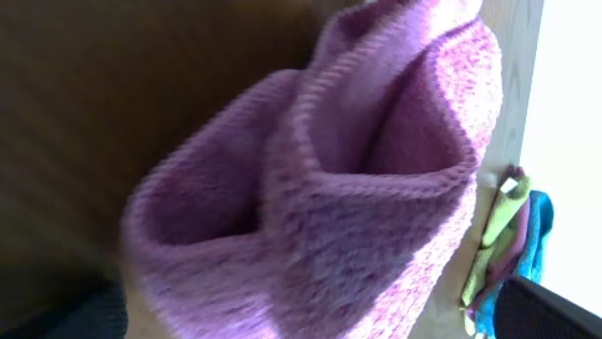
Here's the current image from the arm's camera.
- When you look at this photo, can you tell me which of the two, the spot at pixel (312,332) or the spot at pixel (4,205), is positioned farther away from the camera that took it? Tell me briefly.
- Farther: the spot at pixel (312,332)
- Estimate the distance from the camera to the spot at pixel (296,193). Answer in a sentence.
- The spot at pixel (296,193) sits about 0.072 m away.
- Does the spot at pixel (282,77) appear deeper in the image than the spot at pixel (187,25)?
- yes
